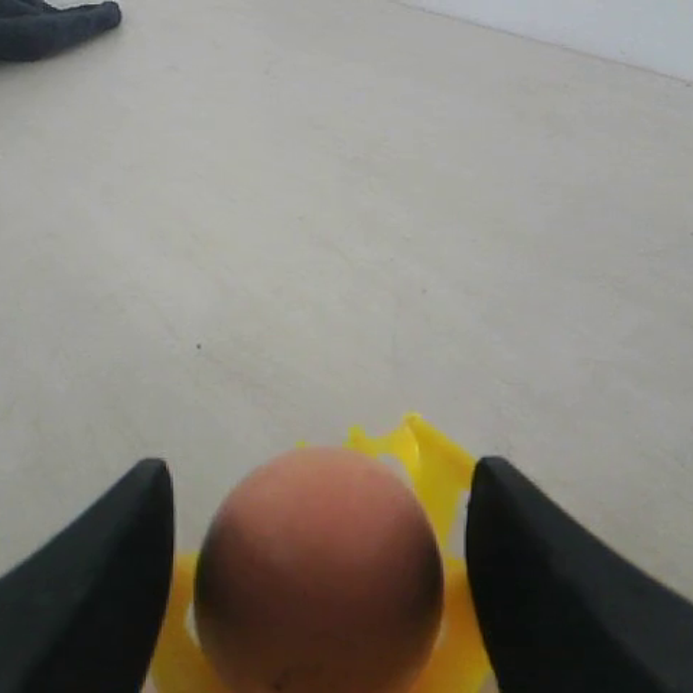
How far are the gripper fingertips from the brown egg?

0.019 m

